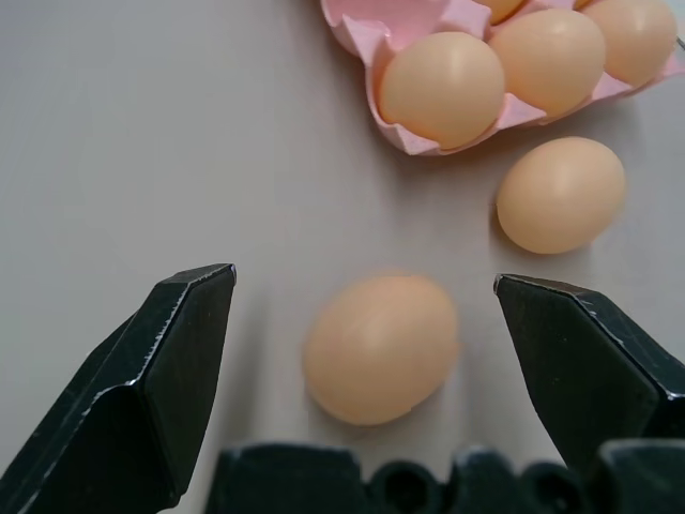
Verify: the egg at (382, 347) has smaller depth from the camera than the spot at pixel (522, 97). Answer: Yes.
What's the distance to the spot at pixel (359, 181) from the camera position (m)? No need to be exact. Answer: It's about 0.16 meters away.
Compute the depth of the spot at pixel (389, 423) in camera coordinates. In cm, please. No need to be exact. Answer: 13 centimeters from the camera.
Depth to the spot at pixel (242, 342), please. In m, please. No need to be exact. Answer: Estimated at 0.13 meters.
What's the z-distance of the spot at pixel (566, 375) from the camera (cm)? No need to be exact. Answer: The camera is 7 centimeters from the spot at pixel (566, 375).
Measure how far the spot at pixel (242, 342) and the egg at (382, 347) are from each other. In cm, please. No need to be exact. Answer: Just about 5 centimeters.
